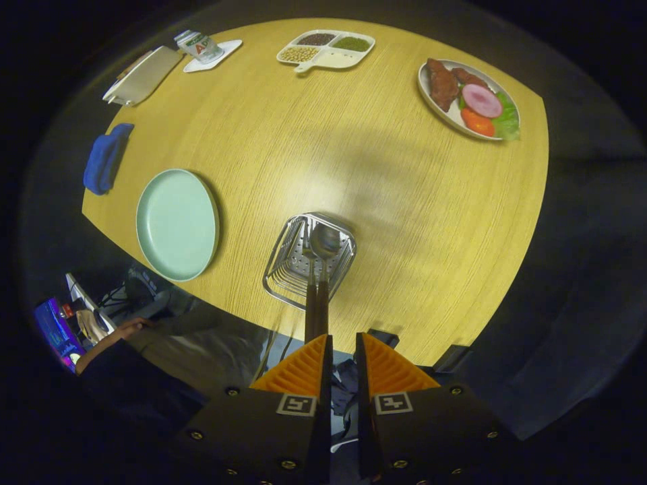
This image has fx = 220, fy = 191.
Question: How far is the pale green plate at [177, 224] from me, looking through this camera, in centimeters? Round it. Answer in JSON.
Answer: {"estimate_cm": 34}

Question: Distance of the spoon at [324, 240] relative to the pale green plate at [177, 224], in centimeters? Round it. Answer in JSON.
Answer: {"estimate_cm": 27}

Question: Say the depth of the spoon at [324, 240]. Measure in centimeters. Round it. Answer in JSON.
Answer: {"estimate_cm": 30}

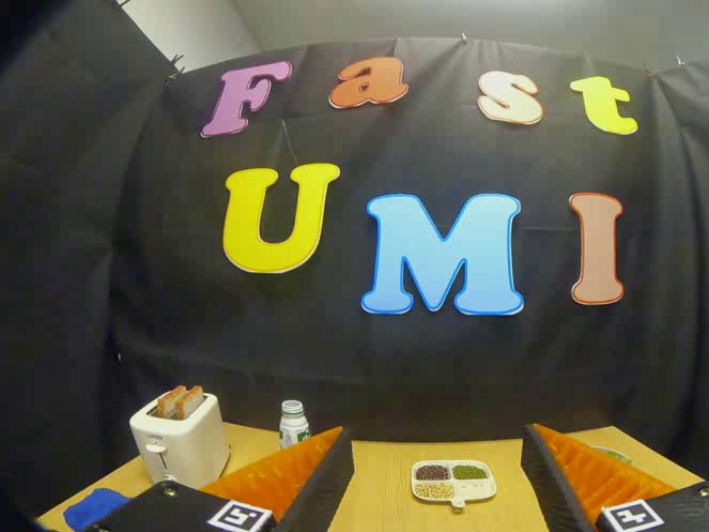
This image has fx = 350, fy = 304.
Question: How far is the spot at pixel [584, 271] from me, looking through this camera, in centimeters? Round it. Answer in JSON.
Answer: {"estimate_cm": 69}

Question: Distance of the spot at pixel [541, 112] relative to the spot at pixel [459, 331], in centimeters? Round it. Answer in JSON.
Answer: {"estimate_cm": 68}

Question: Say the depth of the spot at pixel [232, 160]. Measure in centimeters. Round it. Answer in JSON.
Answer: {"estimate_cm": 91}

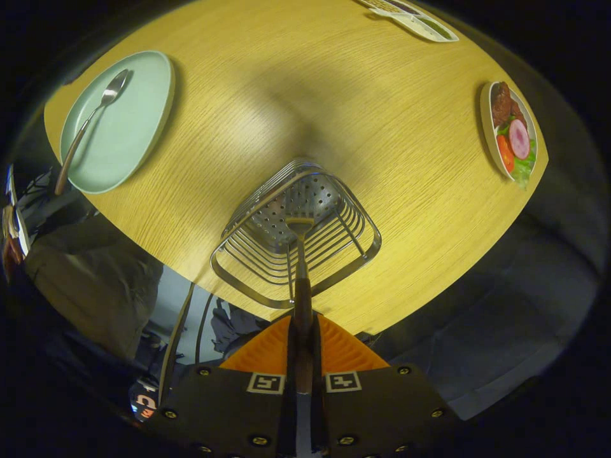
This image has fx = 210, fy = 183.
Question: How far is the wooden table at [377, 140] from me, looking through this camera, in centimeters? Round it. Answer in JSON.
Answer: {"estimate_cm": 19}

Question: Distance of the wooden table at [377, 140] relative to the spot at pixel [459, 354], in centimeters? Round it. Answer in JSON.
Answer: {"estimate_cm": 67}

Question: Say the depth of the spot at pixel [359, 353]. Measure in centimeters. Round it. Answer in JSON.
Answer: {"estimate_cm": 8}

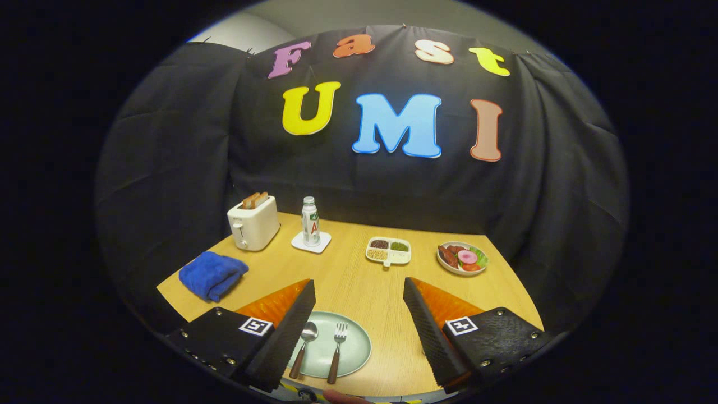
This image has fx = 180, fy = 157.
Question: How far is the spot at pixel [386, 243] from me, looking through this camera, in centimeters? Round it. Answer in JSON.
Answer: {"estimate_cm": 69}

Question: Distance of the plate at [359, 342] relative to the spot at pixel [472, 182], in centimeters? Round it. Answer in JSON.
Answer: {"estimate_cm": 75}

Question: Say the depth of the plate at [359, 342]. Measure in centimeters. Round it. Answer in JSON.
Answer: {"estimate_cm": 28}

